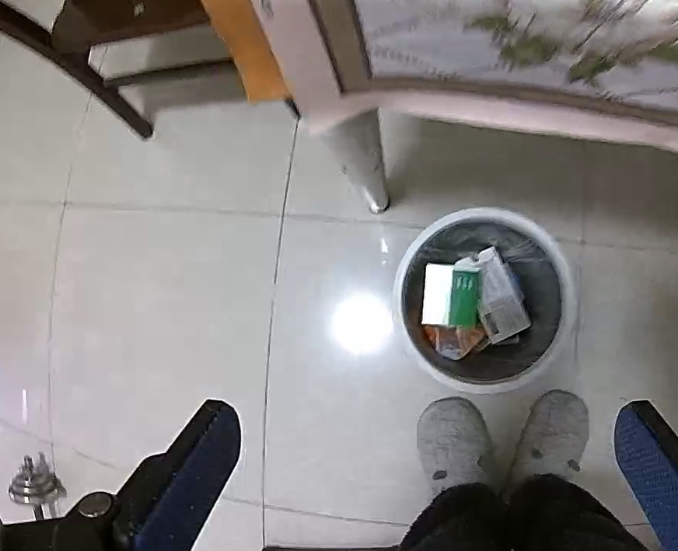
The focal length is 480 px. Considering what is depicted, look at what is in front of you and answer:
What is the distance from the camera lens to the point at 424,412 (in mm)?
865

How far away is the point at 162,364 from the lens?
966 millimetres

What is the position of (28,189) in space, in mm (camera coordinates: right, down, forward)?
(-854, -221, 1076)

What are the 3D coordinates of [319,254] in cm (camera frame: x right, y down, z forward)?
(-3.9, -4.0, 92.6)

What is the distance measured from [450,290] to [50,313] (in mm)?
965

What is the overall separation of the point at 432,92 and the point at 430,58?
38 millimetres

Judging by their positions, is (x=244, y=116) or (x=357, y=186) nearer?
(x=357, y=186)

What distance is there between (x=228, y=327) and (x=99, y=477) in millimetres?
533

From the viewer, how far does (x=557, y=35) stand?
7.98 inches

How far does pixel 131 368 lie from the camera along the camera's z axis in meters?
0.979

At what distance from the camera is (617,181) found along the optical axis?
2.741 ft

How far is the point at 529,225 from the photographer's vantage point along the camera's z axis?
0.604 metres

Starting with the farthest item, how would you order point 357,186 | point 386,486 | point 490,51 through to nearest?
point 386,486, point 357,186, point 490,51

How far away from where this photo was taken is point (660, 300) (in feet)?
2.630

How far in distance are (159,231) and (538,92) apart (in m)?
0.896

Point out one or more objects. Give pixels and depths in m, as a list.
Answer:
- dark liner (550,319): 0.633 m
- printed grey box (503,296): 0.724 m

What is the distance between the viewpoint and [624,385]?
80.3 centimetres

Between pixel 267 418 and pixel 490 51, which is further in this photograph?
pixel 267 418
